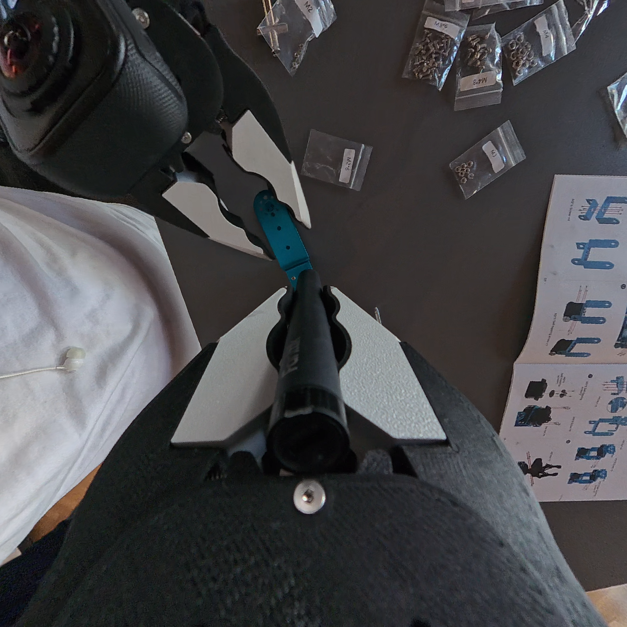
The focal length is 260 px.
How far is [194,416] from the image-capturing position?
70mm

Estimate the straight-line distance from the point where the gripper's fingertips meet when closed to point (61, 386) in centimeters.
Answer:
21.7

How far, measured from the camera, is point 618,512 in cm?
38.0

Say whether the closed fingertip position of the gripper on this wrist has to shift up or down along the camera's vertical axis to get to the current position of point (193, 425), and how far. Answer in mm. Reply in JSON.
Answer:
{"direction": "down", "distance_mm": 42}

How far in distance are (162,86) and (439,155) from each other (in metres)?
0.271

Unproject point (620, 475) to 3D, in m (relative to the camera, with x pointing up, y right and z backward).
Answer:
(-0.224, 0.424, -0.363)

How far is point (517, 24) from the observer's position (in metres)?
0.233

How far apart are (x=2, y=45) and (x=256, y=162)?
120mm

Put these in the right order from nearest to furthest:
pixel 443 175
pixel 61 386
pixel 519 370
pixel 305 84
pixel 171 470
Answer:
1. pixel 171 470
2. pixel 61 386
3. pixel 305 84
4. pixel 443 175
5. pixel 519 370

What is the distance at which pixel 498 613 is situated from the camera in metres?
0.038

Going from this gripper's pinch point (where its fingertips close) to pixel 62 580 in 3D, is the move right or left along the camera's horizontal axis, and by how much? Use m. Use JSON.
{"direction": "left", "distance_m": 0.040}

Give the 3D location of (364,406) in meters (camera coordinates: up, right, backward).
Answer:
(-0.025, 0.014, -0.072)

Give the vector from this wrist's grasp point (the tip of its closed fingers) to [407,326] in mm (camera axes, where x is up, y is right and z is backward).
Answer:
(-28, 110, -148)

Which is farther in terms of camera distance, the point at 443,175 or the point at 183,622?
the point at 443,175

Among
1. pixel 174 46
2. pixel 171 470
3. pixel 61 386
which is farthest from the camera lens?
pixel 61 386

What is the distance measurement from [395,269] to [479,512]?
256 mm

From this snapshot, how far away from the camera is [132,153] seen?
71mm

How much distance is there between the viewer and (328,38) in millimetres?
233

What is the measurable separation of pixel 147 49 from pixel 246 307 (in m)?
0.236

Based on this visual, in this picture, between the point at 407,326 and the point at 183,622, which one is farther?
the point at 407,326

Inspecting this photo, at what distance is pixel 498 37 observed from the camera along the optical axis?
231mm

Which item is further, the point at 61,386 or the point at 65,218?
the point at 65,218

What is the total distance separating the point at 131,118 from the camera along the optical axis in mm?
64

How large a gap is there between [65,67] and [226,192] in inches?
8.53

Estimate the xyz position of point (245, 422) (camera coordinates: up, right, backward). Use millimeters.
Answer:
(-28, -18, -68)

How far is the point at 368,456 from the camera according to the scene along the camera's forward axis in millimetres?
60

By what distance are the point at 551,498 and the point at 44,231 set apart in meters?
0.680
